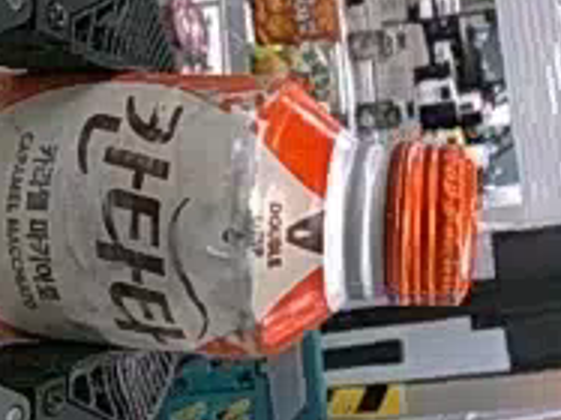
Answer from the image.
Please report the distance between the lens and pixel [259, 370]. I need it in millimeters. Leave out the unit. -> 531
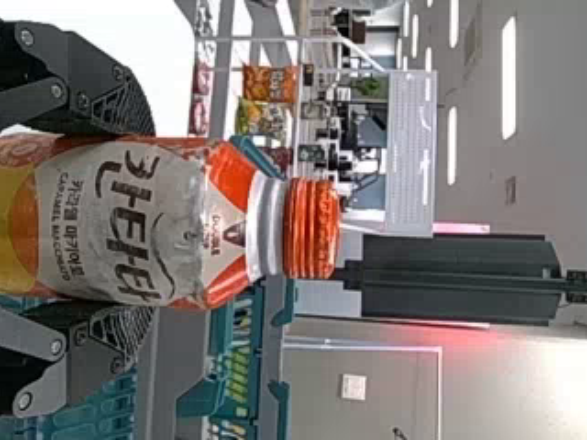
Please report the distance between the lens and the orange bottle at [120, 220]. I need it in millimeters. Leave out the unit. -> 131
